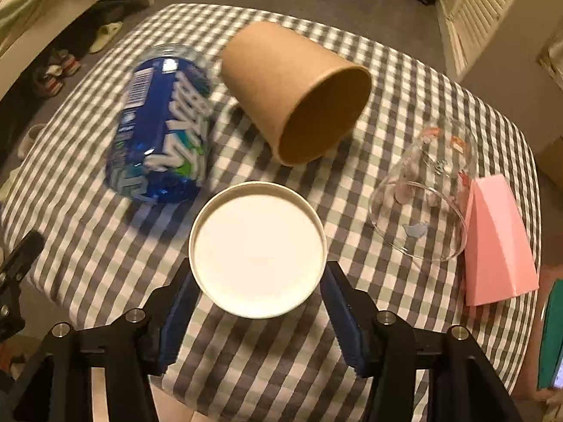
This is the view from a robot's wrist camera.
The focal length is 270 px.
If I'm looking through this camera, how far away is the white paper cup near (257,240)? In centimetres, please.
10.2 cm
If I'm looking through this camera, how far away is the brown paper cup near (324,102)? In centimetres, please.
19.6 cm
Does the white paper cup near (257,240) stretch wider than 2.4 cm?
yes
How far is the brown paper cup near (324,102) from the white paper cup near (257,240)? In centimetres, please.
14.1 cm
